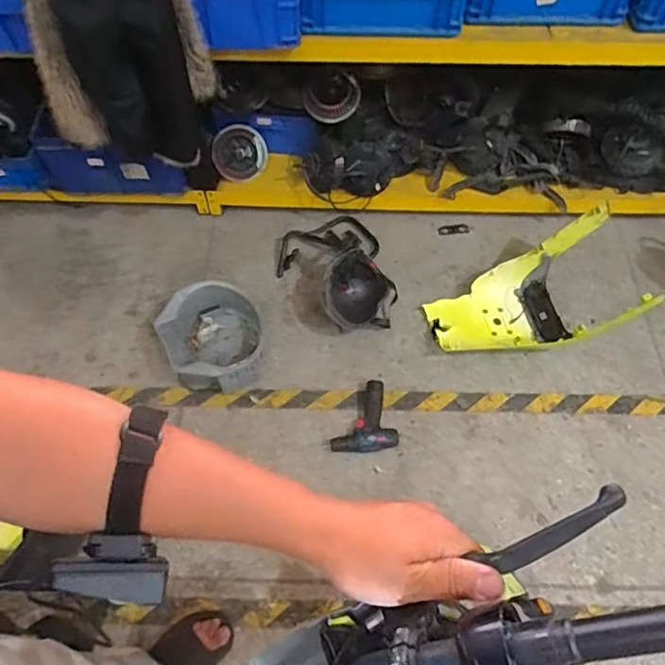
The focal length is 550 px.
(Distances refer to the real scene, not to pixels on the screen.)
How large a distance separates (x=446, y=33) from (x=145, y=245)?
1.174m

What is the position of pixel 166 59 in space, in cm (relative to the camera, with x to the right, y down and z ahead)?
(-36.4, -59.8, 120.1)

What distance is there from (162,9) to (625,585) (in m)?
1.667

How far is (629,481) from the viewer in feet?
4.752

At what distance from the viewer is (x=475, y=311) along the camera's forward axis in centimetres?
168.2

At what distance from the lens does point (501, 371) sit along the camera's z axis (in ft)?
5.313

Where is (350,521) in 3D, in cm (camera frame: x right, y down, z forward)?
(1.3, 13.1, 37.9)

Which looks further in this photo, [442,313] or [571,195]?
[571,195]

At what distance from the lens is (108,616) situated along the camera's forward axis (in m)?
1.273

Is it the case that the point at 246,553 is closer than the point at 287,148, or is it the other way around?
the point at 246,553

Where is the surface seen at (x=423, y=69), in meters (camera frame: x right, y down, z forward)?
(0.257, -0.740, 1.541)

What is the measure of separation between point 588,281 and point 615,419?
486mm

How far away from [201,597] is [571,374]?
118.0 cm

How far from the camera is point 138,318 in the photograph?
1.696m

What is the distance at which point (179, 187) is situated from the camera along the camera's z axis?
1821 mm

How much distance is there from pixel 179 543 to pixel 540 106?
1.617 meters

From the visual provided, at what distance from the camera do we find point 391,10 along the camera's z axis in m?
1.314

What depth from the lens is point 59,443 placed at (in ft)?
1.085

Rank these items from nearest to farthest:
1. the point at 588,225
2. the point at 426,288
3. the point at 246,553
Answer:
1. the point at 246,553
2. the point at 588,225
3. the point at 426,288

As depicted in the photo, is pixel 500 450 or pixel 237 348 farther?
pixel 237 348

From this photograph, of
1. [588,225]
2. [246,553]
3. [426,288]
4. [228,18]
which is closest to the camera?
[228,18]

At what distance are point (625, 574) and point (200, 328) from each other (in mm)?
1322

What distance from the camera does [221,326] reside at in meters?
1.693
